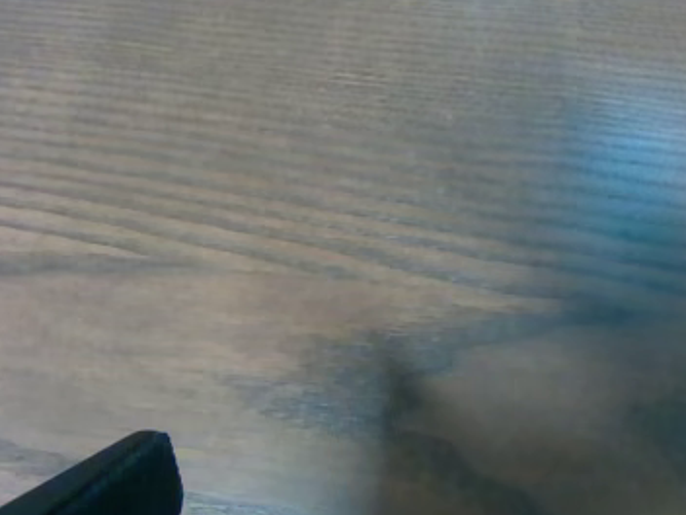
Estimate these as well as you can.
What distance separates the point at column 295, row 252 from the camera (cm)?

21.3 centimetres.

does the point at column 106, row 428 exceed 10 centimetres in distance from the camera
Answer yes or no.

Yes.

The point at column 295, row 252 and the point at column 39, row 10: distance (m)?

0.162 metres.

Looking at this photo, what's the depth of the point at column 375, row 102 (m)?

0.232 metres.

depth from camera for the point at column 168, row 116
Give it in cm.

24.7 centimetres.

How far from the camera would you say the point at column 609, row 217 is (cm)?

19.6 centimetres.

